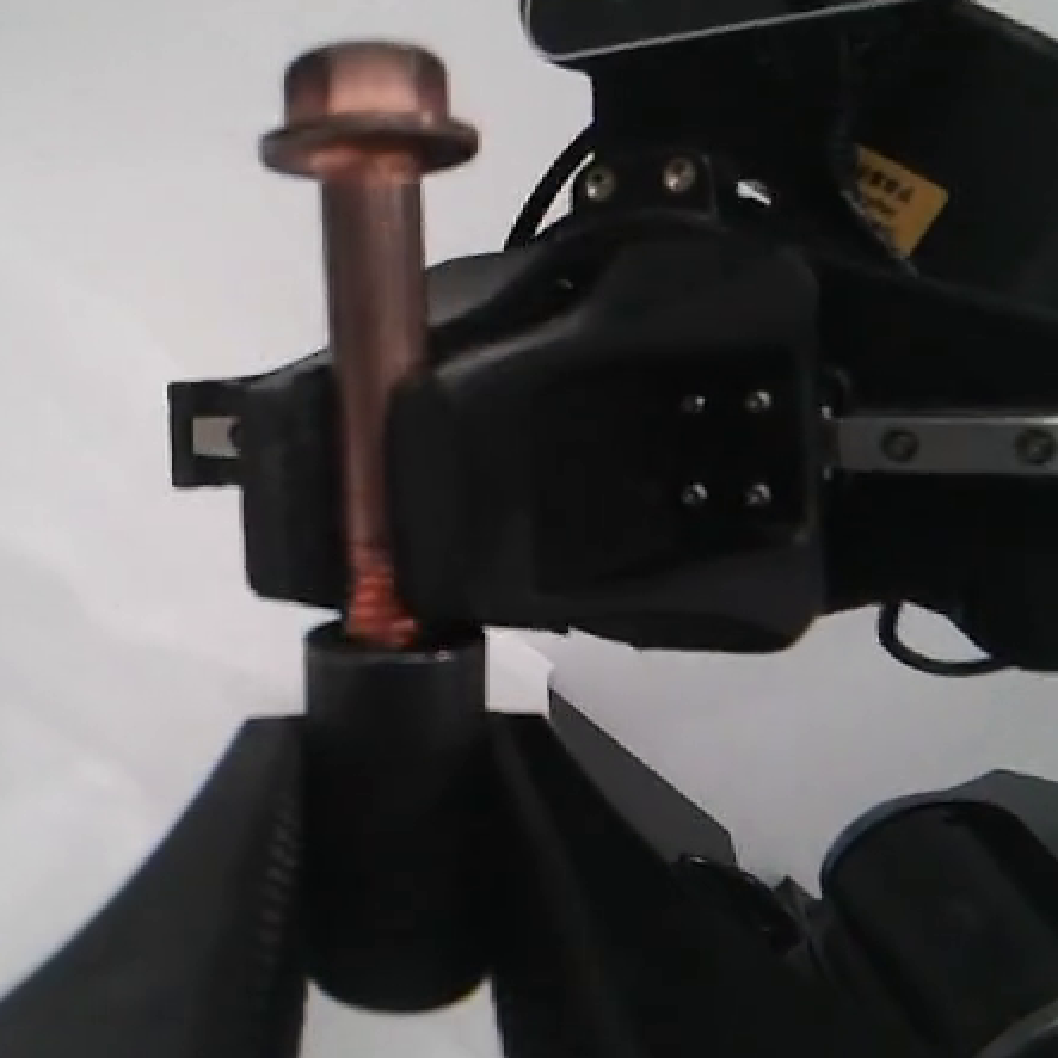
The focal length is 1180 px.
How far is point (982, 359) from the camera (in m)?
0.141
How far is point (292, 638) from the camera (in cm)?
54.3
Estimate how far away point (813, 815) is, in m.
0.698
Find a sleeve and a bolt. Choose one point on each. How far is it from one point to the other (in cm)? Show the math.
Sleeve: pixel (388, 913), depth ~ 10.2 cm
Bolt: pixel (371, 361), depth ~ 10.6 cm
Gap in the image plane ~ 4.8 cm
Depth gap = 10.6 - 10.2 = 0.4 cm
Straight-line distance = sqrt(gap in the image plane**2 + depth gap**2) = sqrt(4.8**2 + 0.4**2) = 4.8 cm
